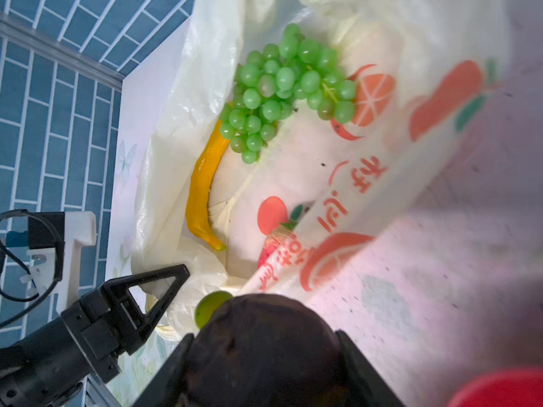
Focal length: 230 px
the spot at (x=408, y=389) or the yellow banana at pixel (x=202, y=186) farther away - The yellow banana at pixel (x=202, y=186)
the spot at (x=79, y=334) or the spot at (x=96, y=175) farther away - The spot at (x=96, y=175)
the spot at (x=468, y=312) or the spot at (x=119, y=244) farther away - The spot at (x=119, y=244)
